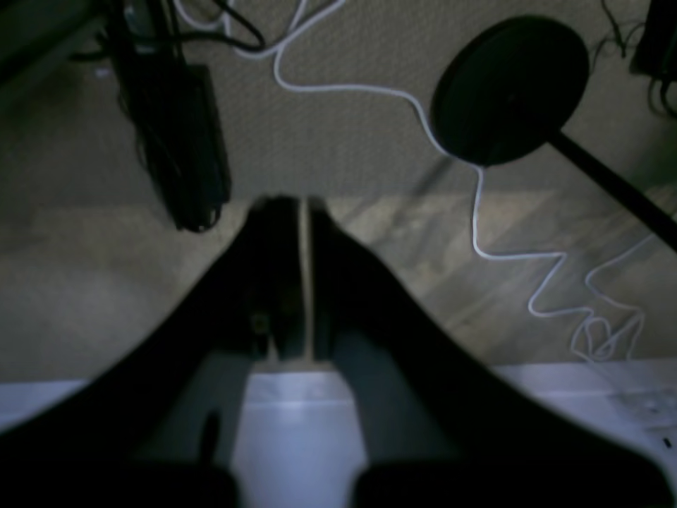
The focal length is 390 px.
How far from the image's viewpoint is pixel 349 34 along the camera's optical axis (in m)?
0.483

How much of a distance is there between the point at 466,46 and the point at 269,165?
310mm

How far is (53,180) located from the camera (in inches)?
21.38

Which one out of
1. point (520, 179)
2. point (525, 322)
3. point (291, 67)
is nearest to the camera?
point (291, 67)

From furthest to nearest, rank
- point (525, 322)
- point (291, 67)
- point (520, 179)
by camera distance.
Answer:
point (525, 322), point (520, 179), point (291, 67)

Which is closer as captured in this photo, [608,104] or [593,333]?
[608,104]

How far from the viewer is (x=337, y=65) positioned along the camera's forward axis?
507mm

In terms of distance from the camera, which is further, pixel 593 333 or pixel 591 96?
pixel 593 333

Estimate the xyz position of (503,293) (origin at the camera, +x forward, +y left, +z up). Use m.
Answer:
(0.885, -0.357, -0.086)

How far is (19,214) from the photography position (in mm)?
570

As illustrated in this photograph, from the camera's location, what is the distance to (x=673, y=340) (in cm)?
113.4

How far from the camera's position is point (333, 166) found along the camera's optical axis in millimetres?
607

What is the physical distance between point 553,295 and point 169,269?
2.715 ft

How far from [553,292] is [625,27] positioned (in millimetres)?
546

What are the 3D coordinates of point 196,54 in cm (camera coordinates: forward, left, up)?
(46.5, 17.7, 24.8)

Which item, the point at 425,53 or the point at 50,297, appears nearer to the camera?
the point at 425,53

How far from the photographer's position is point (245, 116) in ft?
1.732

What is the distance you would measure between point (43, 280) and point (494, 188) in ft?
2.708

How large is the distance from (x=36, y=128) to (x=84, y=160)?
0.227 feet

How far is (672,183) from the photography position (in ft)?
2.401

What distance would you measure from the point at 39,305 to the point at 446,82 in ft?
2.686

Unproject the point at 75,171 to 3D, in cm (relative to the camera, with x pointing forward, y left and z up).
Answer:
(54.1, 39.3, 12.4)

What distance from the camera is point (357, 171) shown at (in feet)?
2.035
